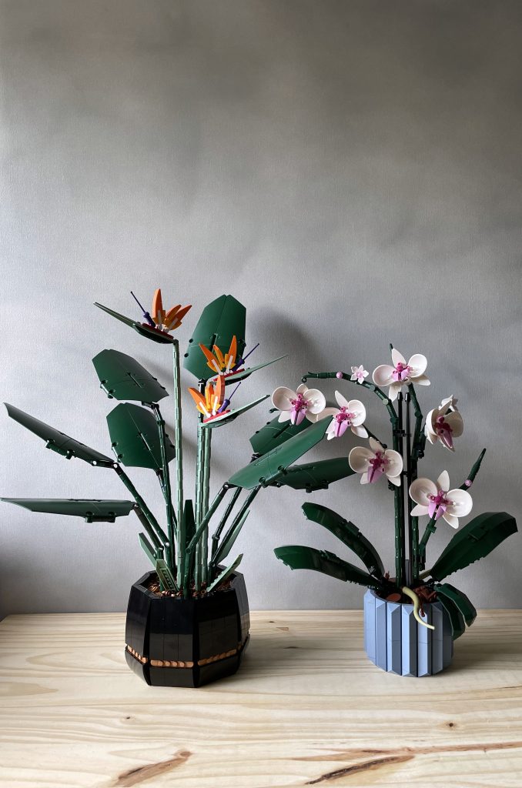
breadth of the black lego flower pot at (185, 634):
14.1 cm
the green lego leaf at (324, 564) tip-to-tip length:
12.9 cm
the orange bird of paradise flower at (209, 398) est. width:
5.3 cm
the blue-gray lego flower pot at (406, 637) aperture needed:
11.2 cm
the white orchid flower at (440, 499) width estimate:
7.6 cm
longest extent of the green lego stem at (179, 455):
28.7 cm
